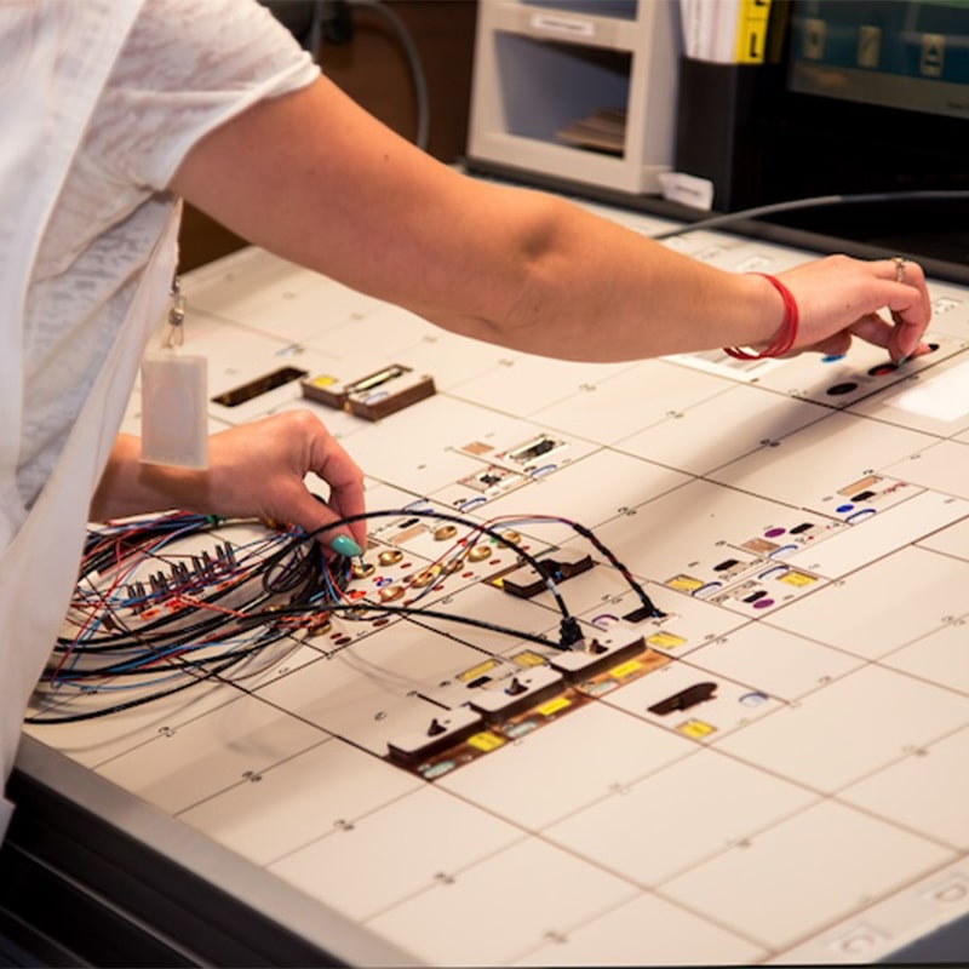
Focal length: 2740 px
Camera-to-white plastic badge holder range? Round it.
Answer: 2.0 m
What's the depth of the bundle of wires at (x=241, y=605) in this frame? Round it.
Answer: 2.1 m
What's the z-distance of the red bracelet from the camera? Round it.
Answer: 2.1 m
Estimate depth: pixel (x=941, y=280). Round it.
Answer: 2.4 m
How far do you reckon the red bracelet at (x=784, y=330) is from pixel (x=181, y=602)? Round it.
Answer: 0.5 m
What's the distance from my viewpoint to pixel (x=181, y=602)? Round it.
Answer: 2.1 m
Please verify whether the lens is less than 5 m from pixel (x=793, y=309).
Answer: yes
